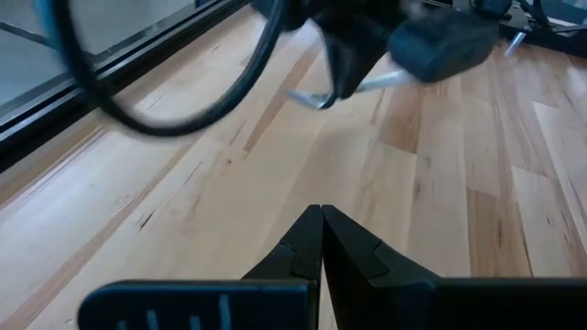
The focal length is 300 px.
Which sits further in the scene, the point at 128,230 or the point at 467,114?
the point at 467,114

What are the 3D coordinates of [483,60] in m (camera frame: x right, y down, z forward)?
(0.112, -0.064, 0.175)

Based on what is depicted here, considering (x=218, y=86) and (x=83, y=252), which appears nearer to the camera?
(x=83, y=252)

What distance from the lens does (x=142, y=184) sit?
0.699 feet

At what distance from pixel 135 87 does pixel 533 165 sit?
1.287ft

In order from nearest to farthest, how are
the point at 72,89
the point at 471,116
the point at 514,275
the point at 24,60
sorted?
the point at 514,275, the point at 72,89, the point at 471,116, the point at 24,60

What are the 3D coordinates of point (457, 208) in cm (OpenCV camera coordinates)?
(12.9, 3.3, 23.6)

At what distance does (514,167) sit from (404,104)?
0.398 feet

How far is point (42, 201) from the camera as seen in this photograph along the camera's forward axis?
19.4cm

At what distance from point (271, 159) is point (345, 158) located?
6.4 centimetres

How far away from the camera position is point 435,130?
0.986 feet

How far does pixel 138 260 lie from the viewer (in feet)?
0.58

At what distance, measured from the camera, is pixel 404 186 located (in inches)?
9.62

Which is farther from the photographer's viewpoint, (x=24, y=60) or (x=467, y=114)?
(x=24, y=60)

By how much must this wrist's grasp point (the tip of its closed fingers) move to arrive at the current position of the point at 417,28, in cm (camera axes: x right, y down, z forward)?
(5.3, -9.1, 4.3)

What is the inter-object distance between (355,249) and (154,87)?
28.4cm

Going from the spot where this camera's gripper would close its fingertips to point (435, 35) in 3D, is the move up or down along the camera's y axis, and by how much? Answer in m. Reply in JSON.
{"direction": "up", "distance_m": 0.086}

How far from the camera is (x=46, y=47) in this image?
1.84 m

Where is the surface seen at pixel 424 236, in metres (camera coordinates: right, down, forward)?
(0.093, 0.050, 0.214)

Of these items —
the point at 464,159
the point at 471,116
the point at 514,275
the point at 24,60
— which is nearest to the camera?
the point at 514,275

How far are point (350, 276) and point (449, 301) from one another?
0.117 ft

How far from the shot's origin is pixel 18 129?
0.21 m

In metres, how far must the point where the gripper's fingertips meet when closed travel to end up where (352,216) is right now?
0.12

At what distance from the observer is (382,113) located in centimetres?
30.9

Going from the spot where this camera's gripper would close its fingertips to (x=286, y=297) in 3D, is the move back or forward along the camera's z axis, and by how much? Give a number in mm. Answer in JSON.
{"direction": "back", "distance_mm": 75}

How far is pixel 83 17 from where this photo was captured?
2.14 meters

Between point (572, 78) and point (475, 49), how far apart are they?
40.8 centimetres
